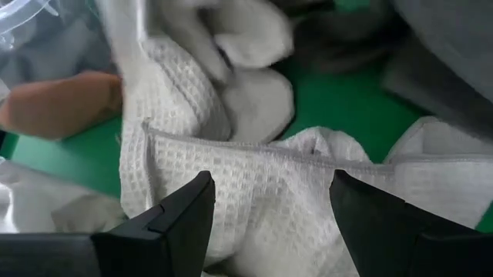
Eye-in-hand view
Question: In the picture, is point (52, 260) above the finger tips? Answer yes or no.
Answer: no

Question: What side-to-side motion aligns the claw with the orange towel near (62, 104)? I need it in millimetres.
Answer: 195 left

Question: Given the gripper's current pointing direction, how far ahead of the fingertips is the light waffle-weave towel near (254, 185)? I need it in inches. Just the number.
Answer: 1.4

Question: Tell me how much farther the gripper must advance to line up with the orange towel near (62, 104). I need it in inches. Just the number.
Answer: 5.7

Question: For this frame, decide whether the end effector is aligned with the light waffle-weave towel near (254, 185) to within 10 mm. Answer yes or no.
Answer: no

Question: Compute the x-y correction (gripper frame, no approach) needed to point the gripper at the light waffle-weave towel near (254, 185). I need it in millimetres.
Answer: 7 left, 21 down

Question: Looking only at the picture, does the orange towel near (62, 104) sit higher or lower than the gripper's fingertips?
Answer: higher

